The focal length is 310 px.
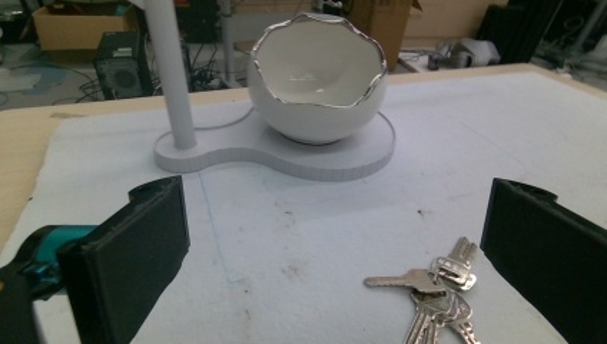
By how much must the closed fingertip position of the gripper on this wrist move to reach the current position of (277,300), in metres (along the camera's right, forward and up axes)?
(-0.026, 0.082, -0.074)

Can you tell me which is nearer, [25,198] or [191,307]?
[191,307]

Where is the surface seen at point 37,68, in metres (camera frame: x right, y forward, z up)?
(-1.685, 1.960, 0.656)

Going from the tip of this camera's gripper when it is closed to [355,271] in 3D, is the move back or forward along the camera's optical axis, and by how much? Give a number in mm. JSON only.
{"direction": "forward", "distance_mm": 103}

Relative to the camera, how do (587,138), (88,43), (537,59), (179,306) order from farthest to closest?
(537,59) → (88,43) → (587,138) → (179,306)

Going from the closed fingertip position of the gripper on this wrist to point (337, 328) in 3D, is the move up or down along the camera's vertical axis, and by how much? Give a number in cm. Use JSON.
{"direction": "down", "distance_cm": 8.7}

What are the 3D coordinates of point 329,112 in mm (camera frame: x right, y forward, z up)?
(23, 261, 49)

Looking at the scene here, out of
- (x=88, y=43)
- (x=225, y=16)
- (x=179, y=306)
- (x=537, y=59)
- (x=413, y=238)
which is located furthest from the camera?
(x=537, y=59)

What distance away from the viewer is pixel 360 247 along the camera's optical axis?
0.234 m

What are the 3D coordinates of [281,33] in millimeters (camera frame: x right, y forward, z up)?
(-21, 311, 138)

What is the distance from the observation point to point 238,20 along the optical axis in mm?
1749

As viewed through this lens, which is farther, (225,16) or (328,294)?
(225,16)

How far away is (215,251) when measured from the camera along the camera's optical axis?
0.219 metres

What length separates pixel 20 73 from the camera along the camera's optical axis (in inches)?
73.90

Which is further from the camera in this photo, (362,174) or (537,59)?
(537,59)

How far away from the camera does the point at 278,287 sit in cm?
20.1

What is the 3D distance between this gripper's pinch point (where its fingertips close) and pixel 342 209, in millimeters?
155

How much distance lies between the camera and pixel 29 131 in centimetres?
34.8

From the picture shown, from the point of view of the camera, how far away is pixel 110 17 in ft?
6.276

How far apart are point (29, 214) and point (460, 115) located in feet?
1.585

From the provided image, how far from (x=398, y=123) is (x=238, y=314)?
30.1 cm

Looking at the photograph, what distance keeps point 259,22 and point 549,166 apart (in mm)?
1787

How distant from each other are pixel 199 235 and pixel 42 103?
1.945 meters

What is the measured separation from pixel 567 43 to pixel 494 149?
3.995 meters

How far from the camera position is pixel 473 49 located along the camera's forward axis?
7.193ft

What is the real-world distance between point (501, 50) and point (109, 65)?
131.01 inches

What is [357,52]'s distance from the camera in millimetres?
321
